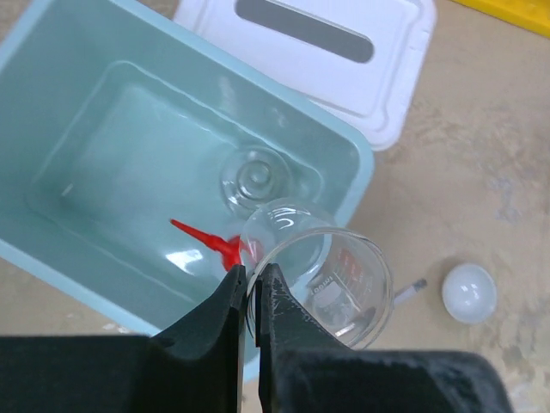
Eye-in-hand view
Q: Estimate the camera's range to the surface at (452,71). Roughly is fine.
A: 46 cm
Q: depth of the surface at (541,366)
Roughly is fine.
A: 43 cm
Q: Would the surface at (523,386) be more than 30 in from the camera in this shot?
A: nope
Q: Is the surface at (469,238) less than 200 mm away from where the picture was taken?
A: nope
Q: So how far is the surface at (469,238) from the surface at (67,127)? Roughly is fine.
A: 46 cm
